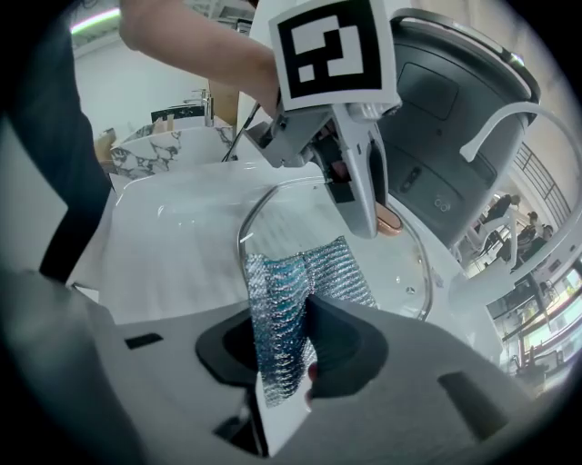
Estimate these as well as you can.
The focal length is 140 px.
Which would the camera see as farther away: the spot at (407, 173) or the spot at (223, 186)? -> The spot at (407, 173).
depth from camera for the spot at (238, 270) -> 5.7 inches.
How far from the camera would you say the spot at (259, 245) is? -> 7.2 inches.
